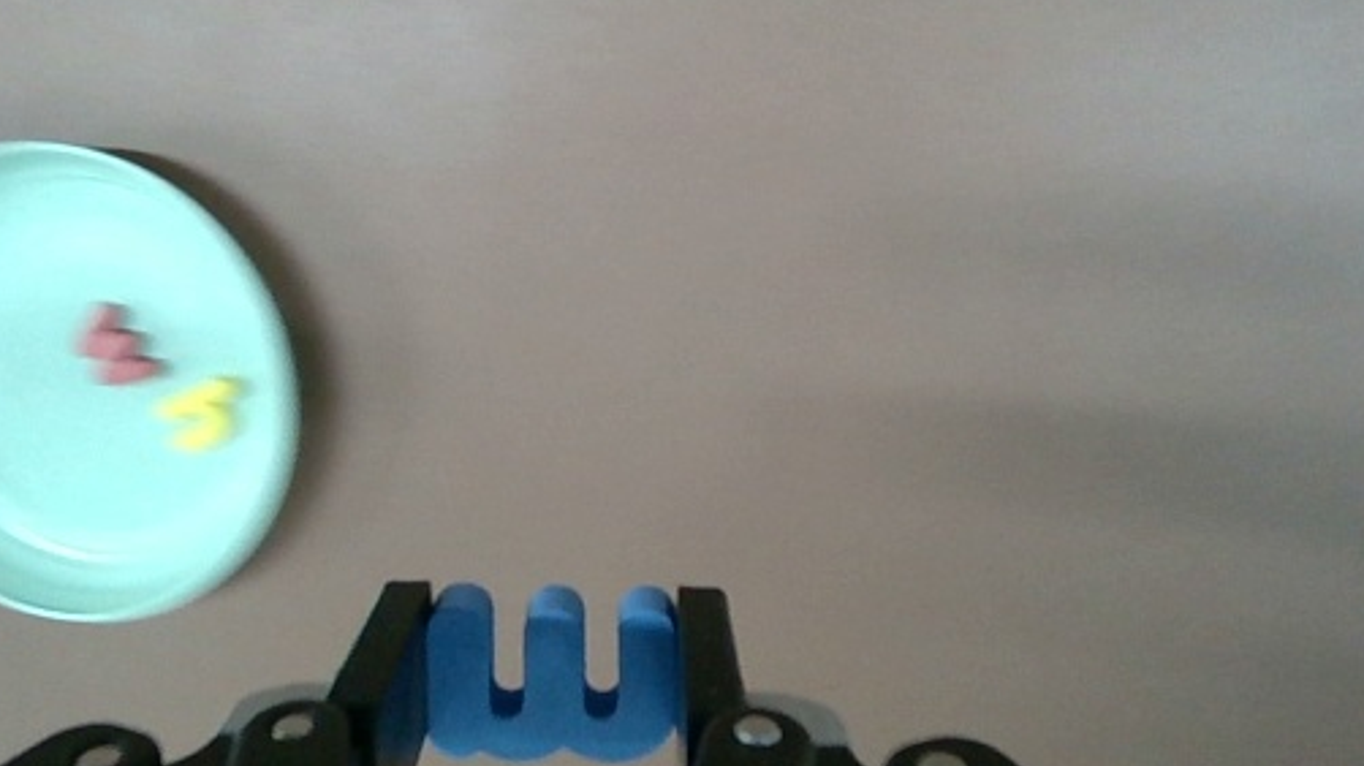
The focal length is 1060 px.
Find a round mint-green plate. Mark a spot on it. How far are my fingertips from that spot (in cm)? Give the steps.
Where the fingertips would meet: at (550, 675), depth ≈ 16.4 cm
Round mint-green plate: at (39, 482), depth ≈ 45.5 cm
Ahead = object depth − fingertip depth = 45.5 − 16.4 = 29.1 cm
Right of the fingertips ≈ -24.1 cm
Down from the fingertips ≈ 2.7 cm
Total distance = √(ahead² + right² + down²) = √(29.1² + (-24.1)² + 2.7²) = 37.9 cm
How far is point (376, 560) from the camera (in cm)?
44.5
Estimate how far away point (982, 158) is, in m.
0.388
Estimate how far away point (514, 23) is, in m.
0.403
